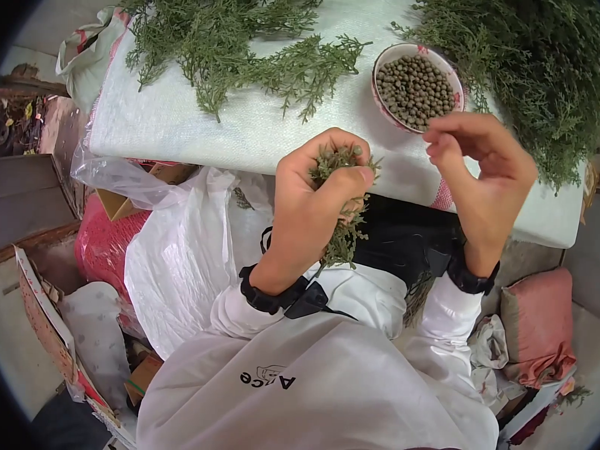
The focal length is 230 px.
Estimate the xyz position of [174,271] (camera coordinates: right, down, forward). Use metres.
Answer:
(-0.297, 0.108, 0.478)

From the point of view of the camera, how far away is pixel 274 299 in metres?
0.246

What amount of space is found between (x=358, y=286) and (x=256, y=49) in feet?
1.347

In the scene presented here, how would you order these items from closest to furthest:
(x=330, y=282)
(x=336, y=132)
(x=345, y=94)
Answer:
(x=336, y=132) < (x=345, y=94) < (x=330, y=282)

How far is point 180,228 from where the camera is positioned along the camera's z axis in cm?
49.0

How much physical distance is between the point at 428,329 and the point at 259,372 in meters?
0.261

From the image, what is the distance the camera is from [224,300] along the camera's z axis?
0.296 metres

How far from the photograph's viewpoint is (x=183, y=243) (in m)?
0.481

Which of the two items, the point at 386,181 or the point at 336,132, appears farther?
the point at 386,181

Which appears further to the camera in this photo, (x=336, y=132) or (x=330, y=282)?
(x=330, y=282)

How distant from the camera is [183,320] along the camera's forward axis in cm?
45.9

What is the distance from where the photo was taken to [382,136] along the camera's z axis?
0.253 meters

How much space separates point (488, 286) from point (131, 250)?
2.251 feet

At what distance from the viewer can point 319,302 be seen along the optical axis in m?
0.245

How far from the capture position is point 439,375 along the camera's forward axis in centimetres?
21.8

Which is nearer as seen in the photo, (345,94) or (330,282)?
(345,94)

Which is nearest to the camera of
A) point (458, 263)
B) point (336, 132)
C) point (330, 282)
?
point (336, 132)

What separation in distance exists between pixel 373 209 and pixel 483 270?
40.3cm

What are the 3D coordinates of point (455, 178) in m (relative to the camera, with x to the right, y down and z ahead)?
(0.110, -0.033, 0.134)

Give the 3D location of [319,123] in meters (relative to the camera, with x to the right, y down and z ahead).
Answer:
(0.022, -0.120, 0.255)

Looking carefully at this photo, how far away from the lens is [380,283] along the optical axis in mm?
417

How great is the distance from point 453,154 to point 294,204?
12.6cm

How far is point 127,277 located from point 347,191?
56.2 cm
